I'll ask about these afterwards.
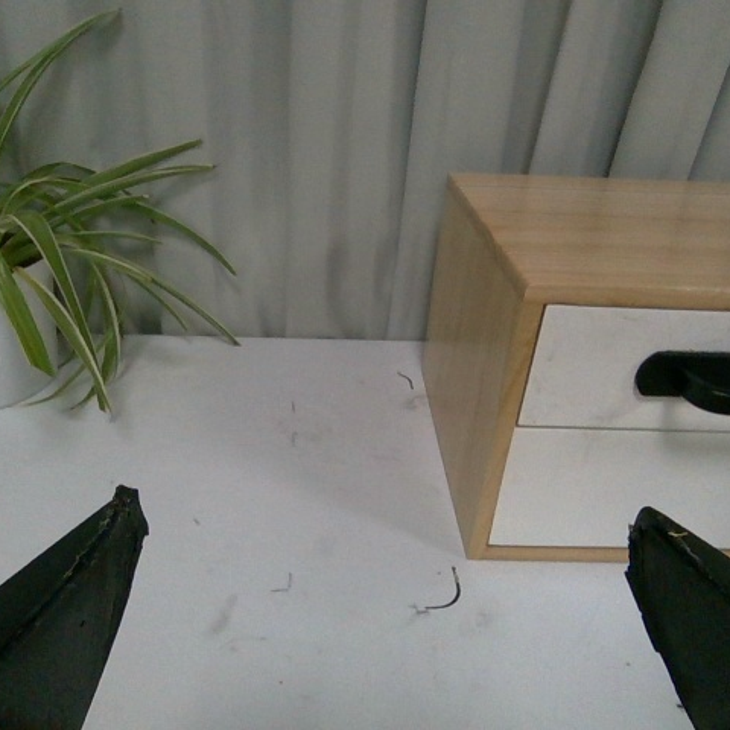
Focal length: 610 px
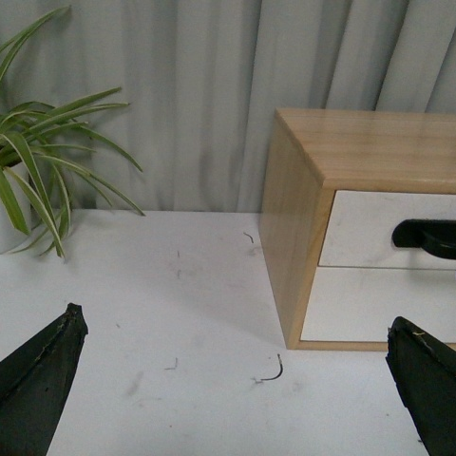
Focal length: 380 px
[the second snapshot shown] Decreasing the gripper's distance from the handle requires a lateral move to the right.
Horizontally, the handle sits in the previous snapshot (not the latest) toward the right.
